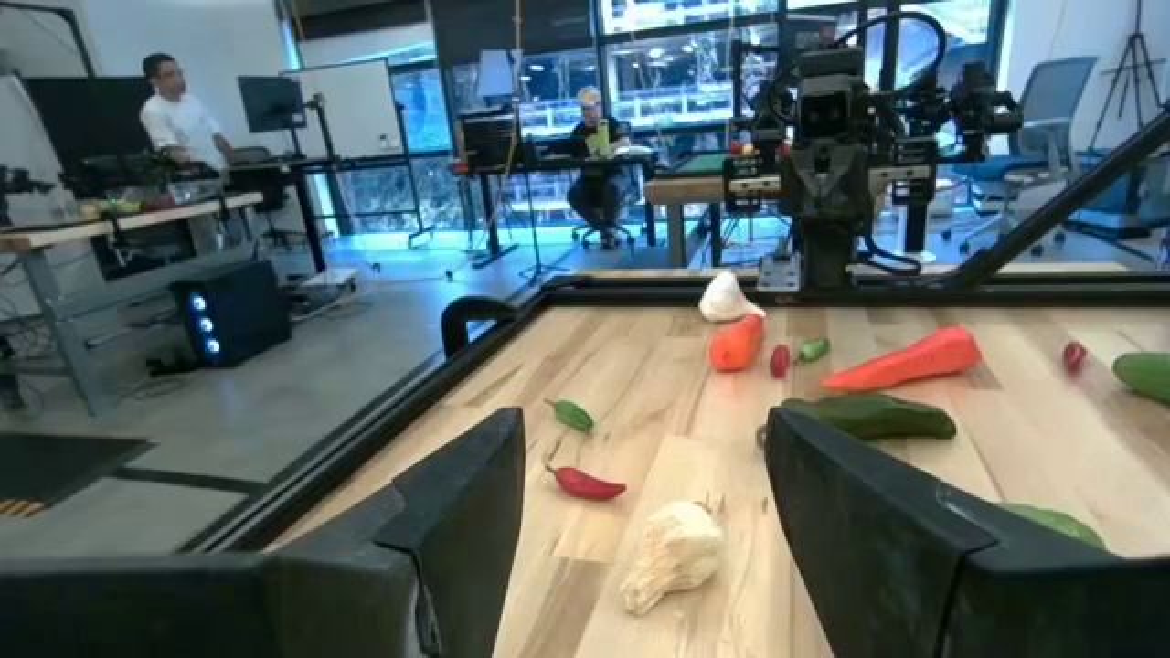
Please compute the straight-line distance between the carrot near 944,353 and the whitish garlic bulb near 680,549. -> 33.3 cm.
Which is nearer in depth, the carrot near 944,353 or the whitish garlic bulb near 680,549? -> The whitish garlic bulb.
What would you say the width of the whitish garlic bulb near 680,549 is? -> 5.4 cm.
